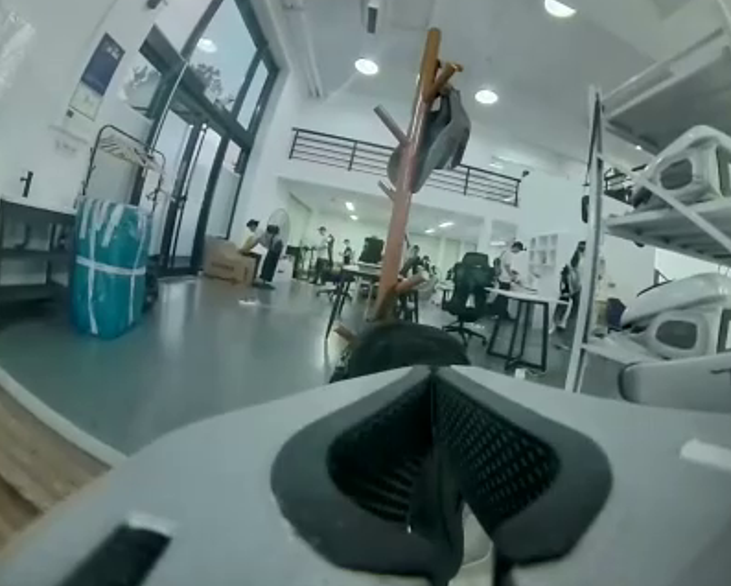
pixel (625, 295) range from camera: 3.02 m
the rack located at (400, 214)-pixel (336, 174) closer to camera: the rack located at (400, 214)
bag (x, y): (393, 345)
